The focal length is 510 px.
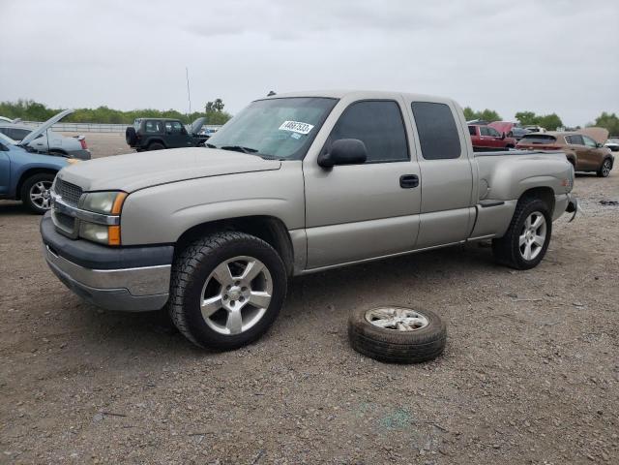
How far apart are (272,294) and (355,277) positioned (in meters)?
1.77

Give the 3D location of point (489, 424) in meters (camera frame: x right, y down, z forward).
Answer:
(0.95, 1.01, 2.67)

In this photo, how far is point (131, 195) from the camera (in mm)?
2951

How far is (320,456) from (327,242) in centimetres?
169

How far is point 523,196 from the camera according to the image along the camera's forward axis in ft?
17.8

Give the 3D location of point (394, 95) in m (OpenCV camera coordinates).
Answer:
(0.73, -1.18, 4.36)

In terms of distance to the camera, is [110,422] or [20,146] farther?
[20,146]

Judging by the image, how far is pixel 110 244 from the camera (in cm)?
296

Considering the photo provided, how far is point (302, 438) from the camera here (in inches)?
99.7

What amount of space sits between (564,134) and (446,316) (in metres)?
15.3

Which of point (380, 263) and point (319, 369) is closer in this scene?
point (319, 369)

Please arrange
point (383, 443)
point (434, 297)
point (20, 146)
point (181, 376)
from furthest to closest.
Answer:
point (20, 146) → point (434, 297) → point (181, 376) → point (383, 443)

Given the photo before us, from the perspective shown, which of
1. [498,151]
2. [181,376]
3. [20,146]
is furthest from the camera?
[20,146]

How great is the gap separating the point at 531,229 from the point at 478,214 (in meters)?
1.01

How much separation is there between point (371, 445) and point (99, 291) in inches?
69.6

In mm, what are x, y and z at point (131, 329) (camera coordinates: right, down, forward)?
(-1320, 719, 3750)

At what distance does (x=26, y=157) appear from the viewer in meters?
8.12

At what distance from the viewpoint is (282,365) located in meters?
3.26

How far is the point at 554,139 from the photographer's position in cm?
1675

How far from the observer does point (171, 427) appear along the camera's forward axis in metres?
2.60

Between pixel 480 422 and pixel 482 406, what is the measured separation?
170 millimetres

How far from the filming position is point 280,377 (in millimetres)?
3113

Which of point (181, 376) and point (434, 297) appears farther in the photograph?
point (434, 297)
